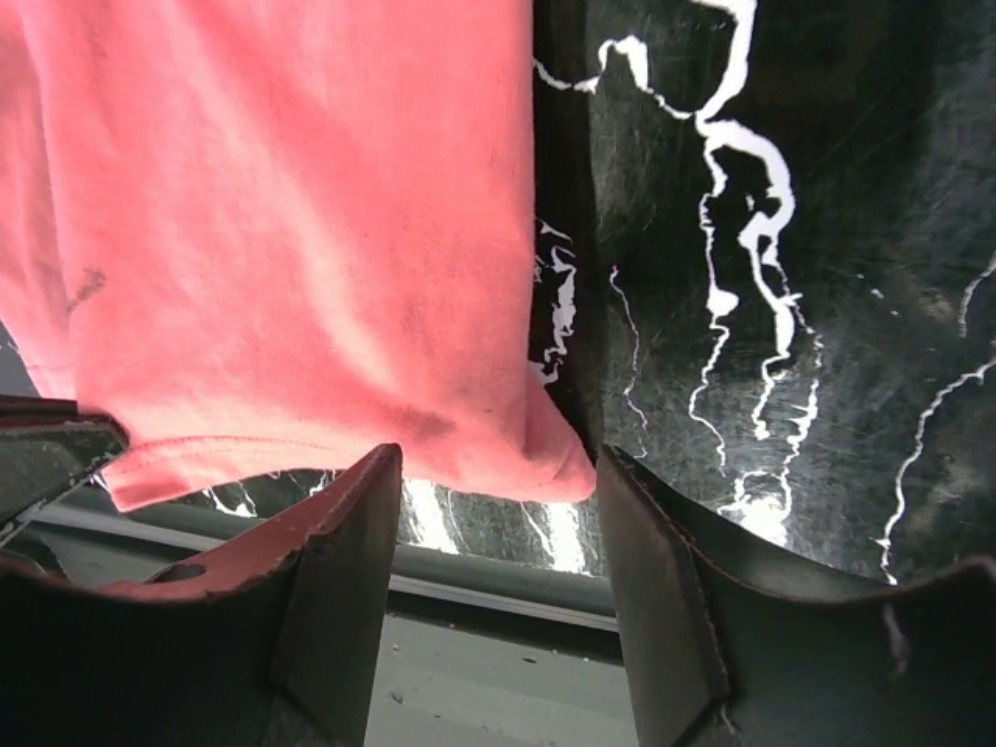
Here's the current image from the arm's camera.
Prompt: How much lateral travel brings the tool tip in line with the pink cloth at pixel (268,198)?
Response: 2.2 inches left

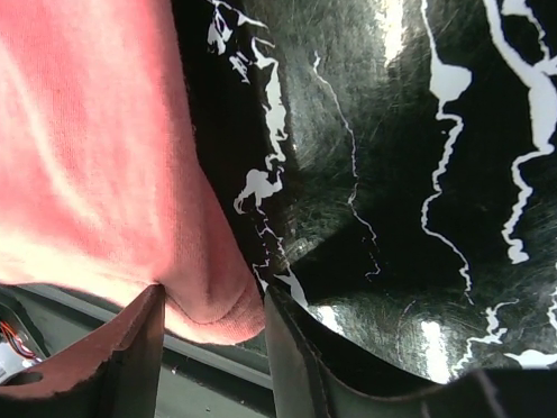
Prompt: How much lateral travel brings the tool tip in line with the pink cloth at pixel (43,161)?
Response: 2.1 inches left

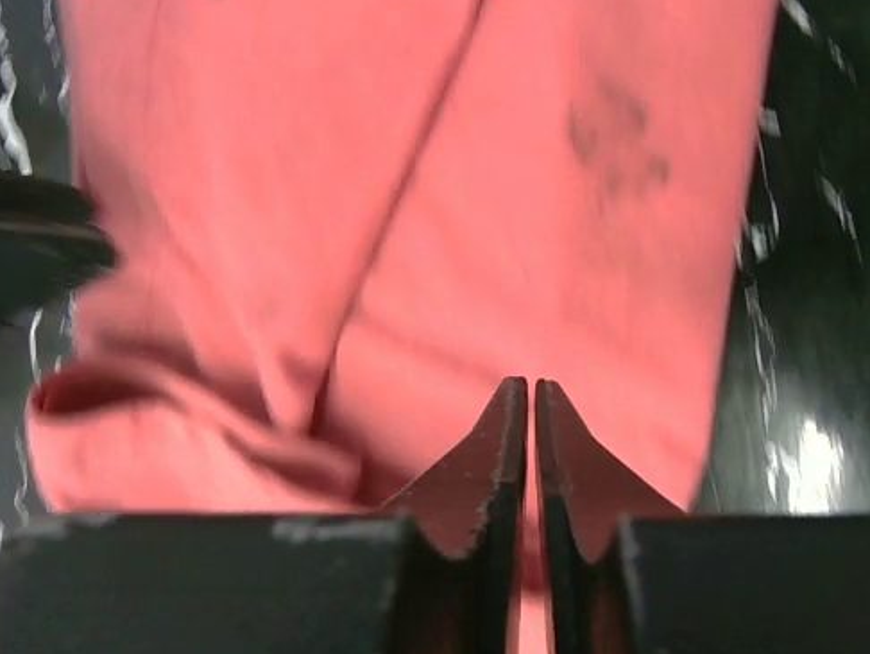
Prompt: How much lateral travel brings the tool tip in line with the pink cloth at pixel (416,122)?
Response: 1.1 inches left

